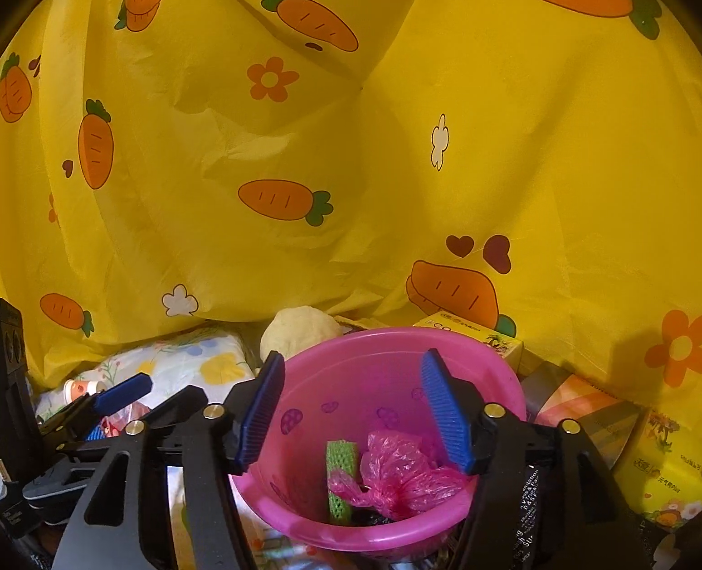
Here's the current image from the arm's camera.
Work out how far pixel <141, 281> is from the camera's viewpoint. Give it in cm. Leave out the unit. 36.6
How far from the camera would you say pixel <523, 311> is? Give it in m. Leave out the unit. 0.298
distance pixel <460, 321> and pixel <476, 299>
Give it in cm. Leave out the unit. 4.0
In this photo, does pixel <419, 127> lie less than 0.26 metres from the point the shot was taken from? no
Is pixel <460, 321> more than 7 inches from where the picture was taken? yes
